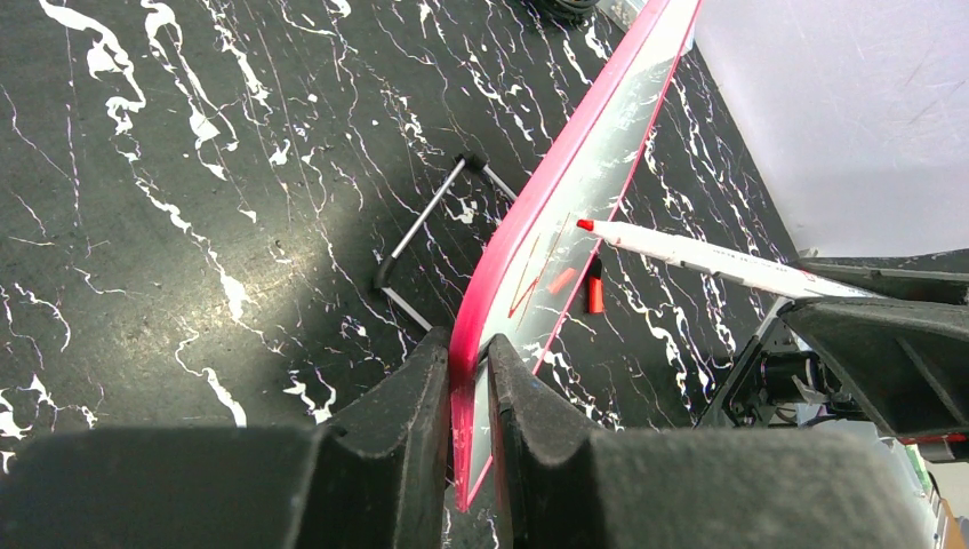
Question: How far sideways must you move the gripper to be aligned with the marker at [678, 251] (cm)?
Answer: 6.7 centimeters to the right.

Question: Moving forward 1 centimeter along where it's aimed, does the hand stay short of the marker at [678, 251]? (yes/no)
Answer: Yes.

